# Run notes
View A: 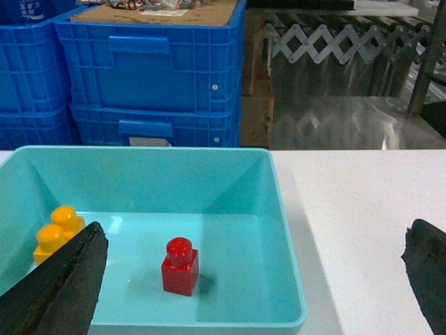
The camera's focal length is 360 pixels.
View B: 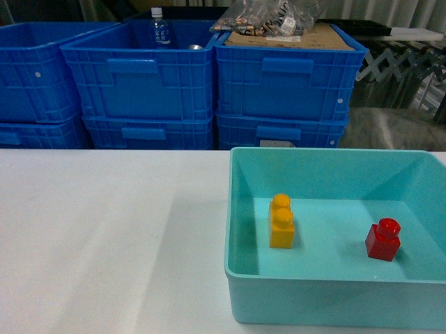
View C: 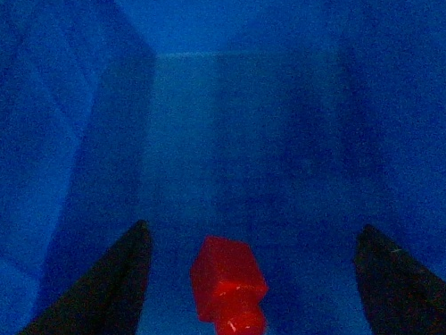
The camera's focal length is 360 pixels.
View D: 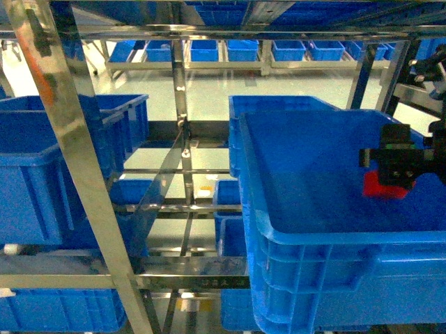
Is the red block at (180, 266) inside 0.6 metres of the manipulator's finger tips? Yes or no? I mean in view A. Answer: Yes.
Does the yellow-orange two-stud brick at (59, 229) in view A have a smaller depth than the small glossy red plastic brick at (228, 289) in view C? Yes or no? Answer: No.
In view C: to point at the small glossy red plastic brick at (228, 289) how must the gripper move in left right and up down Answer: 0.004 metres left, 0.113 metres down.
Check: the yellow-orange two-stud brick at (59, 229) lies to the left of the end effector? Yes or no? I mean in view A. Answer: Yes.
